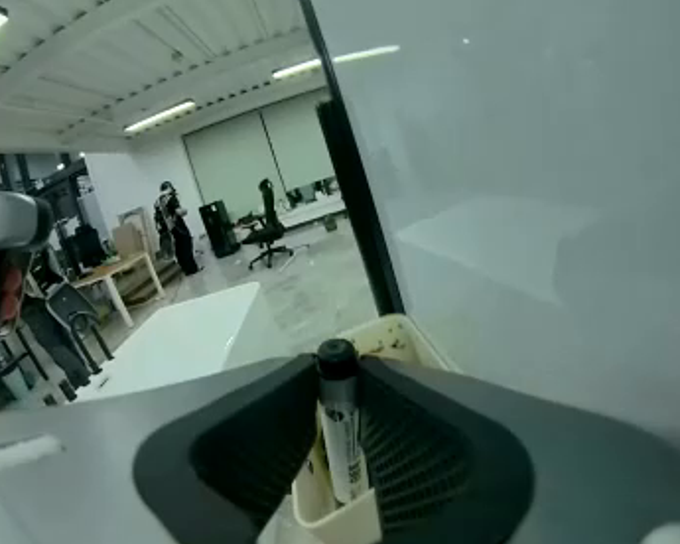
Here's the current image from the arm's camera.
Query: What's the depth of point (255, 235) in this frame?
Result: 408.7 cm
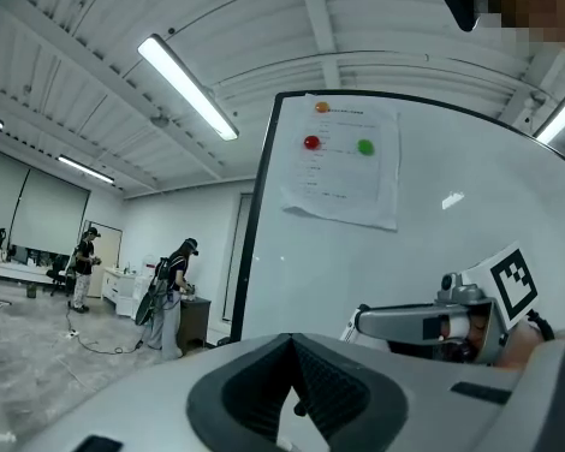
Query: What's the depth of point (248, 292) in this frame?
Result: 29.8 cm
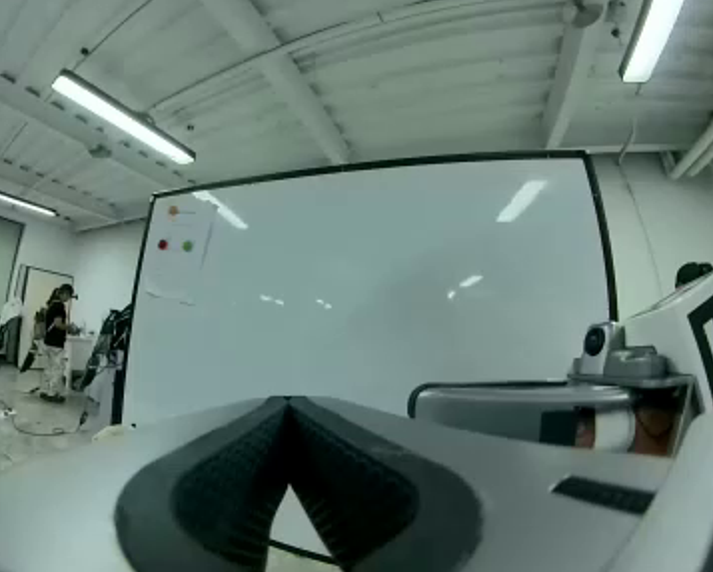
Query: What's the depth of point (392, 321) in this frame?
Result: 63.6 cm
